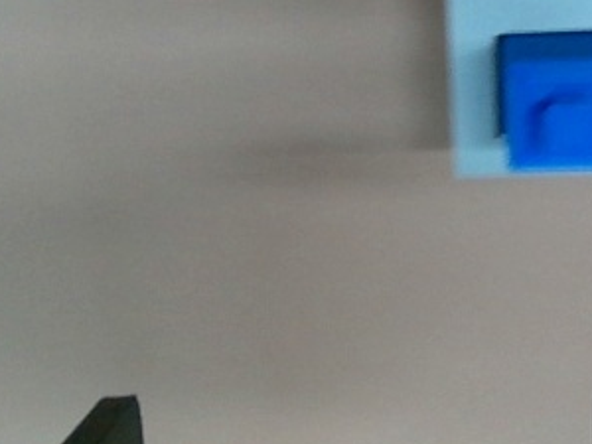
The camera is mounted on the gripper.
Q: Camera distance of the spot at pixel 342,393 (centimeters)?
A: About 53.1 cm
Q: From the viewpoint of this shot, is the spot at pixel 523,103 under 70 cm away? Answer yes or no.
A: Yes
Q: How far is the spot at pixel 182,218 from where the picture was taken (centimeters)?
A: About 50.2 cm
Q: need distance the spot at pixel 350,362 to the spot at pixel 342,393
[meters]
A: About 0.025 m
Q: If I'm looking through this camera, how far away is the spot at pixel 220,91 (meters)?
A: About 0.463 m
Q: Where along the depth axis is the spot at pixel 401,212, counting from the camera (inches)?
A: About 18.6 in
